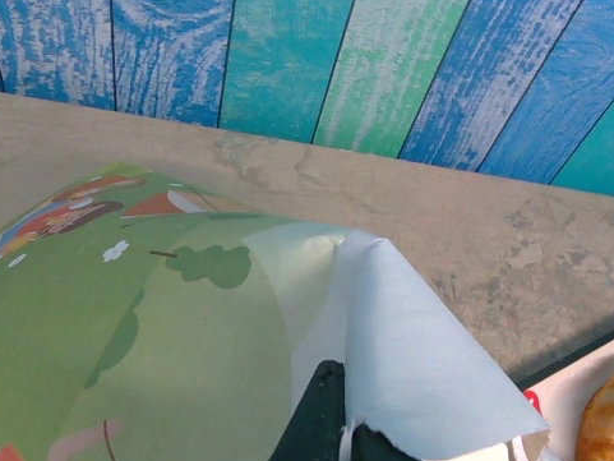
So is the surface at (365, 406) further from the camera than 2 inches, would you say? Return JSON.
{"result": true}
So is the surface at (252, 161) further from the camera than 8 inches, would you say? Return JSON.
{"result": true}
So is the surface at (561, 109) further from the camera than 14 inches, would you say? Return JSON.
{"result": true}
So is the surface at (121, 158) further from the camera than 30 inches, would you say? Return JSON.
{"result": false}
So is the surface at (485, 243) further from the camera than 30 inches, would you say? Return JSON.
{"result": false}
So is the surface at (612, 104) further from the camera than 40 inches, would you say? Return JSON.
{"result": false}
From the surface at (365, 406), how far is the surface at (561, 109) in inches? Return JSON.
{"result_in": 19.7}
